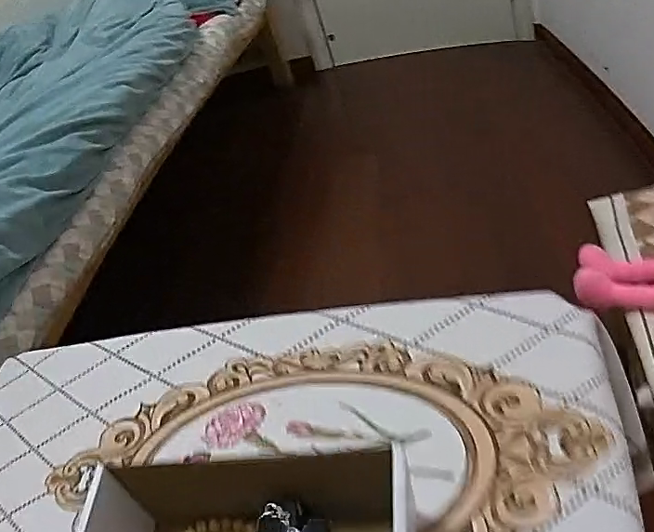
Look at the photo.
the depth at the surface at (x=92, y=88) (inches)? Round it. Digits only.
36
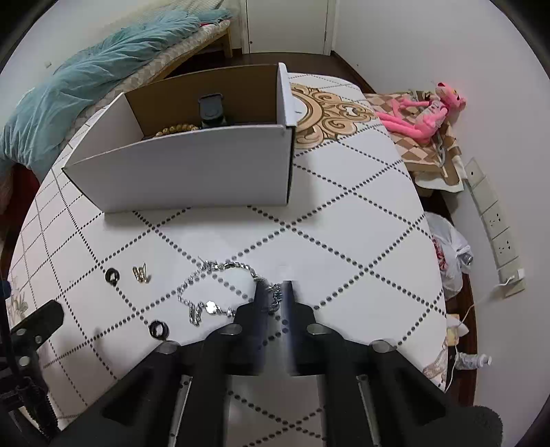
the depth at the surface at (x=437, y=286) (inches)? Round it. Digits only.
5
